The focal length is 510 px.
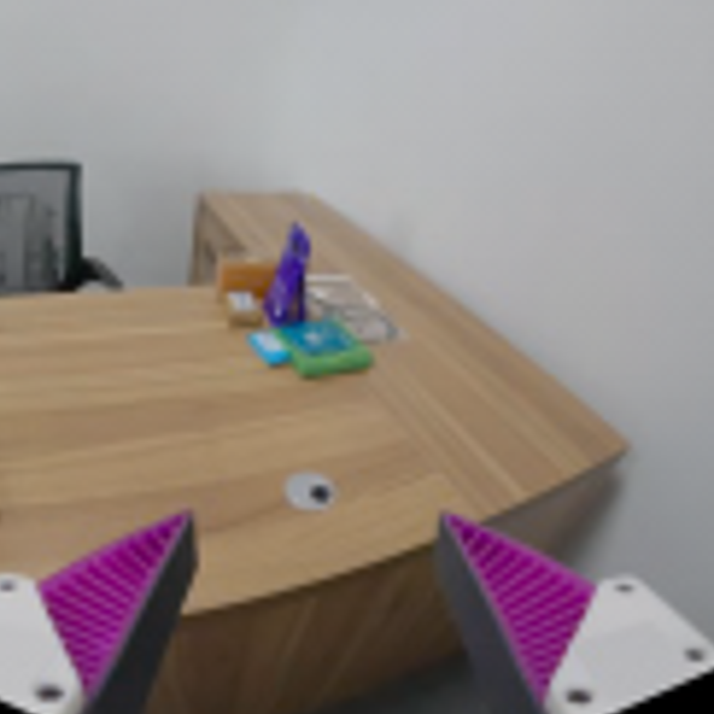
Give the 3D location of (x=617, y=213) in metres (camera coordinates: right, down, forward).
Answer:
(0.579, -0.305, 0.993)

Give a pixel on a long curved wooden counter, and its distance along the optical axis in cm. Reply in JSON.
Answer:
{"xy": [137, 436], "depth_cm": 65.7}

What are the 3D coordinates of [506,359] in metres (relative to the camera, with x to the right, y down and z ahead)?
(0.337, 0.009, 1.123)

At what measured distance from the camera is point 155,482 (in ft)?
1.96

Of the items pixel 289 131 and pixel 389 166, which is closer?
pixel 389 166

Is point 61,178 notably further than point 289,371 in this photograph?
Yes

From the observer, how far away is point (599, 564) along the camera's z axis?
1.13m

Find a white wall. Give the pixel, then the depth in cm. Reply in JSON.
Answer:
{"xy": [547, 26], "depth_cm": 100.3}

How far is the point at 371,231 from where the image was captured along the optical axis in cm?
169.7

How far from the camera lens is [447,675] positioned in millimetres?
1260

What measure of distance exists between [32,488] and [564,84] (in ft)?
4.27

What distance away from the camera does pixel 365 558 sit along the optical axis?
1.922 ft

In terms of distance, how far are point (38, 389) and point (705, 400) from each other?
1.23m

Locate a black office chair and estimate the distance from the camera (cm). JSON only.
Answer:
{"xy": [26, 225], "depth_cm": 114.6}

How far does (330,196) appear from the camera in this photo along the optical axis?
1859 mm

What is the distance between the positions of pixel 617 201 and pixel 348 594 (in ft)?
3.10

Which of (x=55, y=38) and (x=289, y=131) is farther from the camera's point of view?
(x=289, y=131)

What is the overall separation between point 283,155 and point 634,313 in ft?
5.34

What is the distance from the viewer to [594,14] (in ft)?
2.93

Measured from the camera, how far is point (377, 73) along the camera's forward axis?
1532mm
